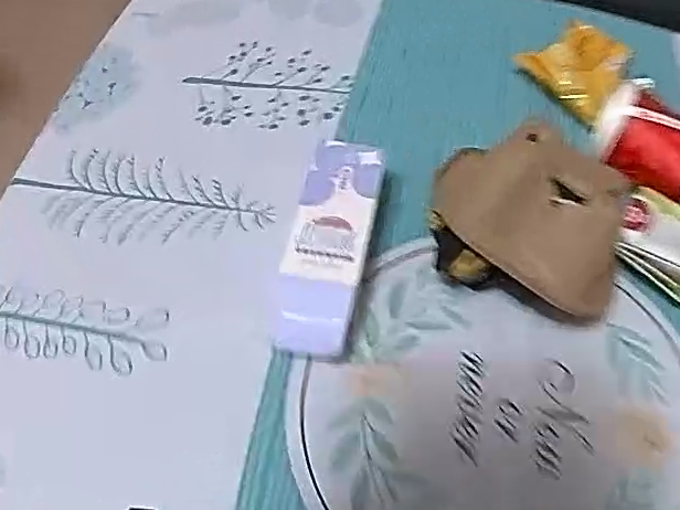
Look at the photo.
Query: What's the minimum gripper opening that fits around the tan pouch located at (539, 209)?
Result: Roughly 0.087 m
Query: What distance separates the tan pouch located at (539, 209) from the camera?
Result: Roughly 0.287 m
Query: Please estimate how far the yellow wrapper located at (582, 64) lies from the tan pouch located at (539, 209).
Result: Roughly 0.179 m
